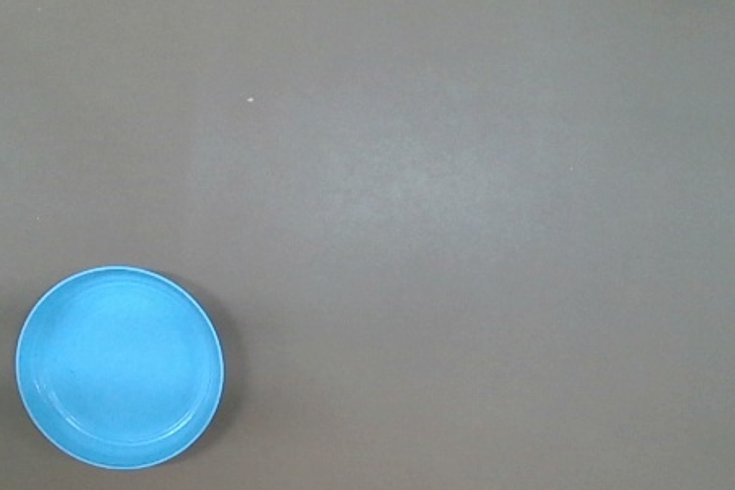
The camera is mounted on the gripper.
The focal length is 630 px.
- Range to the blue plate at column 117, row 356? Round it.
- 0.61 m.
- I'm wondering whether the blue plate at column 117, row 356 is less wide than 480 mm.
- Yes.
